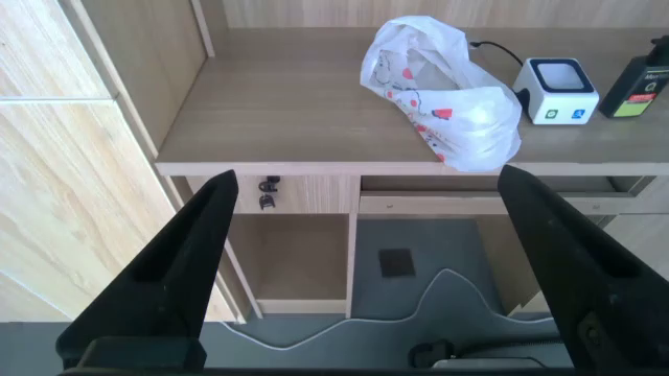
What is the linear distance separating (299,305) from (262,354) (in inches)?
6.70

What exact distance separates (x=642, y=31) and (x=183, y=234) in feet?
3.623

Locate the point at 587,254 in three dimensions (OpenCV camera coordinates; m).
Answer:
(0.063, 0.014, 0.086)

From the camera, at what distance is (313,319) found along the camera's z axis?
102.6cm

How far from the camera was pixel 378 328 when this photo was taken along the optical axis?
100.9 centimetres

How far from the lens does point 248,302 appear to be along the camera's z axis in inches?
38.22

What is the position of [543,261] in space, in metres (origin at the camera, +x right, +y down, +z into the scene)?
(0.061, 0.019, 0.101)

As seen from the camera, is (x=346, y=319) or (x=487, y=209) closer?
(x=487, y=209)

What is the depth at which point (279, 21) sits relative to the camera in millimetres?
776

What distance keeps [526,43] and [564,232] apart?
83.9cm

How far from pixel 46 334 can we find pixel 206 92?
93.0 centimetres

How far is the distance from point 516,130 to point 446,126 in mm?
114

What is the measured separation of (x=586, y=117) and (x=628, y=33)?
42.2 centimetres

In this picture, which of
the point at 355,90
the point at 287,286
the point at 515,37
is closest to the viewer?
the point at 355,90

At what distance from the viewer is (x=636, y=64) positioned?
0.539 m

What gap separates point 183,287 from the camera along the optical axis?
0.285 feet

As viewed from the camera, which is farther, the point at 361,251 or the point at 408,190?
the point at 361,251

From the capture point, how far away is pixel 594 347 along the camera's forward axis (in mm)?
81

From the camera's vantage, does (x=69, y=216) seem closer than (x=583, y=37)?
Yes

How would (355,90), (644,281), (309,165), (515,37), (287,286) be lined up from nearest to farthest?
(644,281) → (309,165) → (355,90) → (515,37) → (287,286)

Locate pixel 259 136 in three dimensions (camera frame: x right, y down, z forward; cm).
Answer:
(-11.9, -9.5, 54.7)

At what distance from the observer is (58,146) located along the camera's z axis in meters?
0.477

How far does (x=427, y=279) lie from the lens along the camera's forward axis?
3.609ft
